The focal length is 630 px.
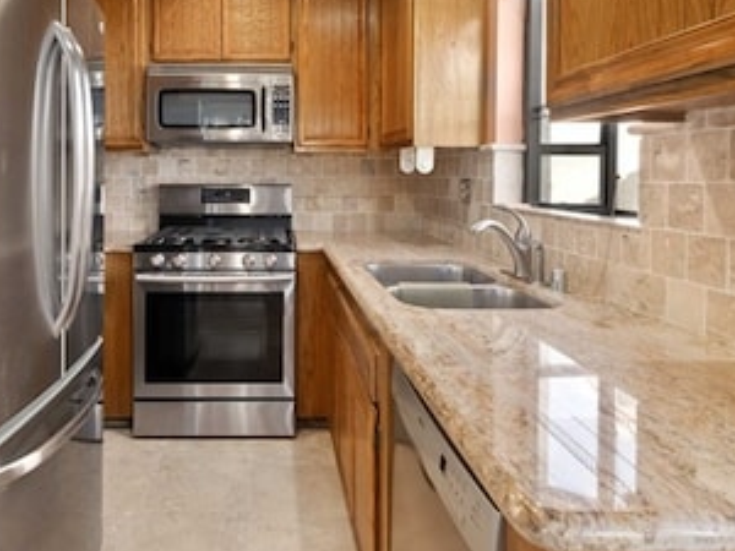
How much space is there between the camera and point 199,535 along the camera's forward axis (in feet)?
7.44

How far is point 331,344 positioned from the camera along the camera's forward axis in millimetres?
2976

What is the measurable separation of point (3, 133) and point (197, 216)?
7.59 ft

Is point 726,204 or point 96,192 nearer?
point 726,204

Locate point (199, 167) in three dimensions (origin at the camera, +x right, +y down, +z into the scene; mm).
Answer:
(-967, -620, 3408)

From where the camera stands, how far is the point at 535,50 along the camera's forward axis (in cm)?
243

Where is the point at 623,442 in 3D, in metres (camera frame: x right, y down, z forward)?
(0.30, 0.19, 0.84)

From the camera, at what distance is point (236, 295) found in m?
2.91

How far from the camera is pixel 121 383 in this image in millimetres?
3008

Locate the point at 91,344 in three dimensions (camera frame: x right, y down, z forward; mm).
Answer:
(-797, 191, 1740)

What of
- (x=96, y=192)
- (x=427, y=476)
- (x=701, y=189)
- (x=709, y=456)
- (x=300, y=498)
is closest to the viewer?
(x=709, y=456)

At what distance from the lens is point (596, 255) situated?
178 cm

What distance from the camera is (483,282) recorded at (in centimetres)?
223

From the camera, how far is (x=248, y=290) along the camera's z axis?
2913 mm

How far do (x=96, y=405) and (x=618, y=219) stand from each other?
1.53m

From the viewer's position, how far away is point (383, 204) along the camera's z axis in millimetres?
3589

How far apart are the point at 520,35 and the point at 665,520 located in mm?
2155

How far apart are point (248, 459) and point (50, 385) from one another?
4.98ft

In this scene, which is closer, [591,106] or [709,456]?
[709,456]

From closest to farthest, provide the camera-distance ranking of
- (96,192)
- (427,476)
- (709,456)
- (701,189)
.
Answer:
(709,456), (427,476), (701,189), (96,192)

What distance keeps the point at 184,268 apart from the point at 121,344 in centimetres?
52

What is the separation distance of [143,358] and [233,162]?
3.91 ft

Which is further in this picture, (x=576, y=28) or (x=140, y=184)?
(x=140, y=184)
